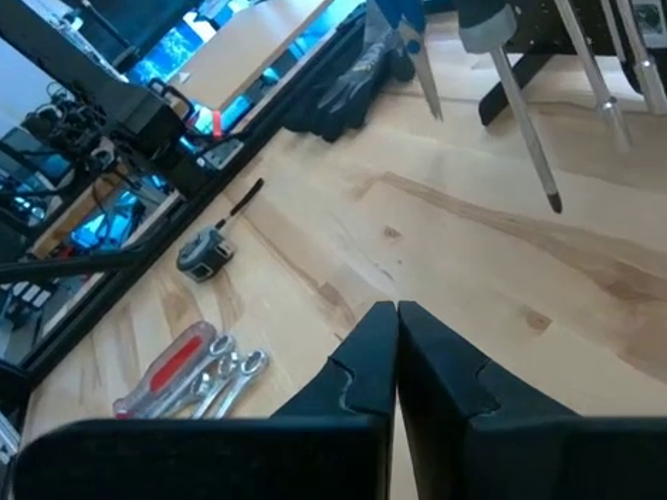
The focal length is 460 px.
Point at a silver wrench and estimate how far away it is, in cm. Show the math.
Position in the image: (256, 362)
Opposite edges: (217, 408), (264, 351)
Span in the image = √((264 − 217)² + (408 − 351)²) = 74 px
Real span ≈ 5.7 cm
Distance from the camera = focal length × real span / span in the image = 460 × 5.7 / 74 = 35.4 cm
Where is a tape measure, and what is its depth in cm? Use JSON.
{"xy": [207, 252], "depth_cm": 48.9}
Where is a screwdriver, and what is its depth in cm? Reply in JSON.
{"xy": [486, 14], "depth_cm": 17.8}
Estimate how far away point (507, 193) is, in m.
0.313
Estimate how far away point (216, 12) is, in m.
3.512
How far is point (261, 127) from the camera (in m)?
0.663
